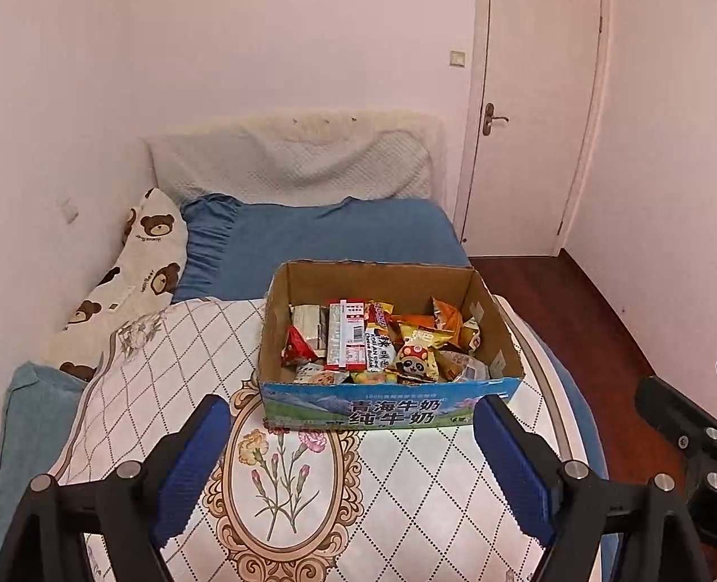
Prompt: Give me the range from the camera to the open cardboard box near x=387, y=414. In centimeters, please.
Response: It's about 42.6 cm away.

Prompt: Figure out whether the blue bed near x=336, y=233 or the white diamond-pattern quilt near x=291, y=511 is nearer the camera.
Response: The white diamond-pattern quilt, it seems.

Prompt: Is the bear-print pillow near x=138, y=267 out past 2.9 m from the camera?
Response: no

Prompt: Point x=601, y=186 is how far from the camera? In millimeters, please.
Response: 1706 mm from the camera.

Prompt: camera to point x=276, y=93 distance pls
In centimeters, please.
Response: I'd say 147.2 cm.

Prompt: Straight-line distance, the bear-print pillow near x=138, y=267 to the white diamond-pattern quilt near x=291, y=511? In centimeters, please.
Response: Roughly 123.0 cm in a straight line.

